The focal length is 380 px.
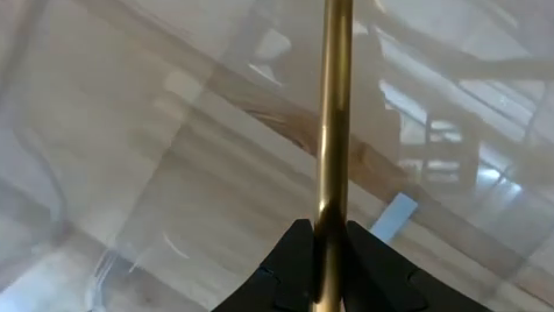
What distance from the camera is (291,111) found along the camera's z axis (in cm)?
15.1

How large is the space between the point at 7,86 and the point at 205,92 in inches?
3.46

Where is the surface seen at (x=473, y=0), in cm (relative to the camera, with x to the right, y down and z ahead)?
(7.0, -5.5, 13.3)

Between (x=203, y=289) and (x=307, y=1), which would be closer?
(x=307, y=1)

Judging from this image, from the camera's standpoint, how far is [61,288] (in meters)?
0.186

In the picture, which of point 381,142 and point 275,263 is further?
point 381,142

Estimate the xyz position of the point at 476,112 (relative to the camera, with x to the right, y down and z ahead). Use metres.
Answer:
(0.076, -0.017, 0.140)

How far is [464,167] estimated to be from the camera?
14.5 centimetres

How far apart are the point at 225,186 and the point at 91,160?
6.1cm

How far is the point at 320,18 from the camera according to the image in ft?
0.466

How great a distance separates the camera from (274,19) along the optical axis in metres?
0.145

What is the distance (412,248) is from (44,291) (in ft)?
0.582

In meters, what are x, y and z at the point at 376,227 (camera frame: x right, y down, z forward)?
(0.042, 0.030, 0.155)

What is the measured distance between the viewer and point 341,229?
95 mm

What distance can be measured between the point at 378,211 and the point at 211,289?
0.085 meters

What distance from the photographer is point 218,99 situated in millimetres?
154

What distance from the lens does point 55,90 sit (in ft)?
0.539

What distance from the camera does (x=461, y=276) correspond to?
15.4 cm

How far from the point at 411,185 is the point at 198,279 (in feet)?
0.341

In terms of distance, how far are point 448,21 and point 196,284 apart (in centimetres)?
15.2

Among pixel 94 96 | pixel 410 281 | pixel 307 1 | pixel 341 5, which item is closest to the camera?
pixel 410 281

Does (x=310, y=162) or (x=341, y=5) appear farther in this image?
(x=310, y=162)

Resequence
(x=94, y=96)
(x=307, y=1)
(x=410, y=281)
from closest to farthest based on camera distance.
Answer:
(x=410, y=281), (x=307, y=1), (x=94, y=96)
